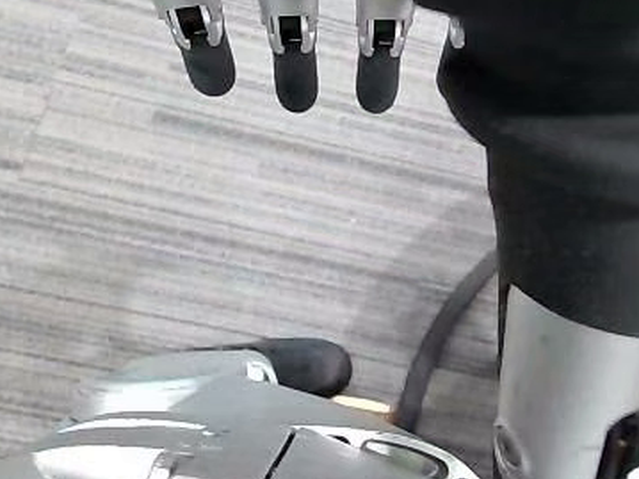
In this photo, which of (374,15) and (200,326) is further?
(200,326)

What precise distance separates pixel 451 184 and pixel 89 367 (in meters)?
0.443

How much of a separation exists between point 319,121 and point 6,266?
36.9cm

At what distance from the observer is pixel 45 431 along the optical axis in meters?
0.539

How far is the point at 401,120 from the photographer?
65.2 centimetres

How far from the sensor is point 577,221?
5.9 cm

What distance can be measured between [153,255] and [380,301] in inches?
9.86

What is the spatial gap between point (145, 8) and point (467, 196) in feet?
1.473

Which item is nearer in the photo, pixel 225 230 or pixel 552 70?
pixel 552 70

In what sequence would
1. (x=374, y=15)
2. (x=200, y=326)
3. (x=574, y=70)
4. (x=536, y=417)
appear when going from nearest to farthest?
(x=574, y=70), (x=536, y=417), (x=374, y=15), (x=200, y=326)

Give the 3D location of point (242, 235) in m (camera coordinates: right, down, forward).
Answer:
(-0.084, -0.004, 0.601)

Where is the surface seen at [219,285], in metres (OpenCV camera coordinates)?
(-0.107, 0.050, 0.586)

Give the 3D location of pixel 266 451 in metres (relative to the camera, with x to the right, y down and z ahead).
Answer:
(-0.014, 0.058, 0.148)

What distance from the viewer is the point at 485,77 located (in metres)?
0.060

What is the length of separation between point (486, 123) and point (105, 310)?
1.872ft

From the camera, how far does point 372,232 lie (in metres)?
0.616

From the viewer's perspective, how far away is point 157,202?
60.2 cm

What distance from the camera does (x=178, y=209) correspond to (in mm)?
602

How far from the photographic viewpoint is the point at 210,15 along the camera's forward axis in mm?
163

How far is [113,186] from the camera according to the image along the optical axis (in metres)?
0.603

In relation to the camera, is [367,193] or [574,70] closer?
[574,70]

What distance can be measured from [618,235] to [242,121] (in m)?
0.605

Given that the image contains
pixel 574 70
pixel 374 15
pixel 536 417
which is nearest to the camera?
pixel 574 70
